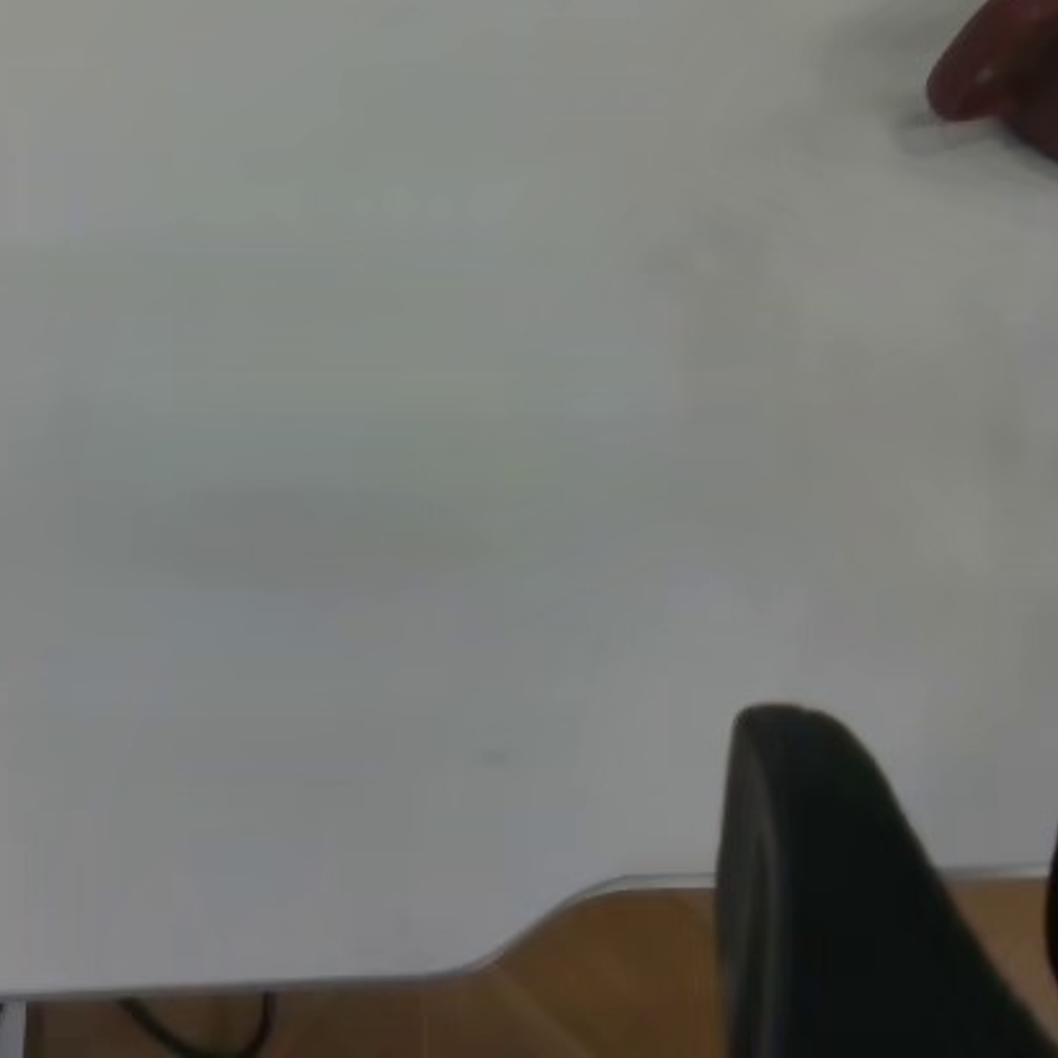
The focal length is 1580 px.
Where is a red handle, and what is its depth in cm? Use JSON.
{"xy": [1023, 19], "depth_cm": 52.0}
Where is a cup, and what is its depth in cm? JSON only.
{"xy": [1056, 58], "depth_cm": 53.8}
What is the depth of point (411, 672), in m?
0.49
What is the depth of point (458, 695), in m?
0.49
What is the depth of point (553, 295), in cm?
55.4
